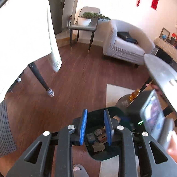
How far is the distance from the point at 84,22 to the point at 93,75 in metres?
0.887

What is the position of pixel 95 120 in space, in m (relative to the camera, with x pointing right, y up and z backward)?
(0.040, -0.191, -0.474)

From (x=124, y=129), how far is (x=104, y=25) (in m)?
1.688

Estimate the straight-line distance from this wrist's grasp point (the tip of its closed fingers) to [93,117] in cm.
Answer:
30.4

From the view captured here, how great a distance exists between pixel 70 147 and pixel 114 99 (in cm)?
75.0

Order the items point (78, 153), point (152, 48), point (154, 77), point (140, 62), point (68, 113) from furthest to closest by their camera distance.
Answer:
point (140, 62) → point (152, 48) → point (68, 113) → point (78, 153) → point (154, 77)

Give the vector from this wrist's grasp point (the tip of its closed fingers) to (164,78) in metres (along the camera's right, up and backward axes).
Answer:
(0.266, 0.078, -0.083)

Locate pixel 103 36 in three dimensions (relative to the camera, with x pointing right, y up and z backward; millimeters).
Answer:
(274, 1023, -1402)

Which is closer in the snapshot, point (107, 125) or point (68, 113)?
point (107, 125)

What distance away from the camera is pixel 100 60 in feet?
3.925

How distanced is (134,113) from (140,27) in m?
1.805

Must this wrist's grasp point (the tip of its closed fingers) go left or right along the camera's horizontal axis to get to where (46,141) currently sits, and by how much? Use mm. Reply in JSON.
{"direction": "left", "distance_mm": 51}

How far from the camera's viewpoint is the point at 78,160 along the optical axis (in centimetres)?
40.3

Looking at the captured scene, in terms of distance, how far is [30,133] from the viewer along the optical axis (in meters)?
0.463

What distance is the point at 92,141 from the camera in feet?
1.583

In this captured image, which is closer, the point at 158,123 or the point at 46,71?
the point at 158,123

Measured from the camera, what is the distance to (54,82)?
818mm

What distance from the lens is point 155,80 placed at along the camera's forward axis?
7.60 inches

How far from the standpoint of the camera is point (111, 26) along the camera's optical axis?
2.563 feet

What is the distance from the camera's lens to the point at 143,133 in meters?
0.061

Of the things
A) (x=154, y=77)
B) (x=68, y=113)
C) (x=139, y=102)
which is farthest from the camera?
(x=68, y=113)

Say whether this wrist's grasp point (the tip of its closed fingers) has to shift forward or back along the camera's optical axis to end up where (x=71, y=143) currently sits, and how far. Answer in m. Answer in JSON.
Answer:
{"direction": "back", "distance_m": 0.064}

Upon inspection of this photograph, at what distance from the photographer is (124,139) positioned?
5.8cm

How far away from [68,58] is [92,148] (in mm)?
1100

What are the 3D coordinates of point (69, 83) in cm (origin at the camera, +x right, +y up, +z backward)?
(-19.6, 5.0, -82.9)

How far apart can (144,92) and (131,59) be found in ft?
3.687

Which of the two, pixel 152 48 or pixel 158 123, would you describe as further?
pixel 152 48
